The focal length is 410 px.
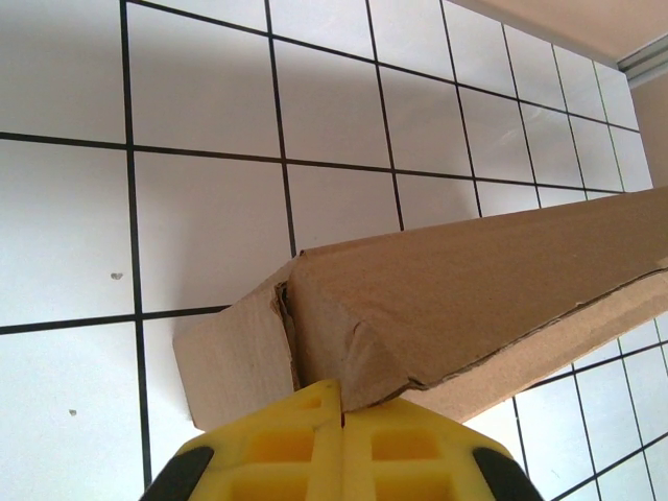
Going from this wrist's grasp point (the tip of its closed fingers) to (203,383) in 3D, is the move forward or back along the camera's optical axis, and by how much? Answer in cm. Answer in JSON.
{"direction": "forward", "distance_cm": 10.2}

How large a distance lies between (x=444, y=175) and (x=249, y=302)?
11.46 inches

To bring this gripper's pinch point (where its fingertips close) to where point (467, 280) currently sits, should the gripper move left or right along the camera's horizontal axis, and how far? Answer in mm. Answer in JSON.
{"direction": "right", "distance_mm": 34}

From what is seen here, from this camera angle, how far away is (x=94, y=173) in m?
0.231

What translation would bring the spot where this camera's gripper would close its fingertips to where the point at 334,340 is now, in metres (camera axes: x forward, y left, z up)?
(0.001, 0.001, 0.014)

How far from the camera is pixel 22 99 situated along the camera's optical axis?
22.0cm

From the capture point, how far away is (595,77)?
57.3 cm

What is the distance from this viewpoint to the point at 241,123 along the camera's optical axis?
0.283 metres

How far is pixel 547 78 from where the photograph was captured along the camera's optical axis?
505mm

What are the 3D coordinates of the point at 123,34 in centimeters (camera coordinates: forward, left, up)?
(25.4, 12.9, 13.5)

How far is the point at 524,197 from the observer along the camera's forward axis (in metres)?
0.432

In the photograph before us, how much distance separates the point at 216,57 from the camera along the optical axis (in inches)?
11.15

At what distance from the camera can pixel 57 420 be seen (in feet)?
0.661

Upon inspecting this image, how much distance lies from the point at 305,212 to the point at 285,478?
0.245 meters

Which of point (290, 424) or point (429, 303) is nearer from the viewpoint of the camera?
point (290, 424)

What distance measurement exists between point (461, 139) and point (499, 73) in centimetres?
12.0

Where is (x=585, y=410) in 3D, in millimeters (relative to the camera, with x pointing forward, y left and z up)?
(416, -257, -161)

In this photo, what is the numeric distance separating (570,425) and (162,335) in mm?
388

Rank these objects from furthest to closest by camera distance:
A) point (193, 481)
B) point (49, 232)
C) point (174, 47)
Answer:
point (174, 47) → point (49, 232) → point (193, 481)

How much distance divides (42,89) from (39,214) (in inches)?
2.82

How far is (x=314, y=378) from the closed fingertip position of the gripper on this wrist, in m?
0.014

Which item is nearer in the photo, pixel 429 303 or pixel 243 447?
pixel 243 447

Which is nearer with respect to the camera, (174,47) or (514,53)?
(174,47)

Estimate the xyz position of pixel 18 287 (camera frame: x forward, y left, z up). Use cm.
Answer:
(20.4, 15.6, -1.7)

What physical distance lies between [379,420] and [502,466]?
0.070 ft

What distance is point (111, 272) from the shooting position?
0.226m

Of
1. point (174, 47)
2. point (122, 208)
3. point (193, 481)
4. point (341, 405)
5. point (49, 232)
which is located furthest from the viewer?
point (174, 47)
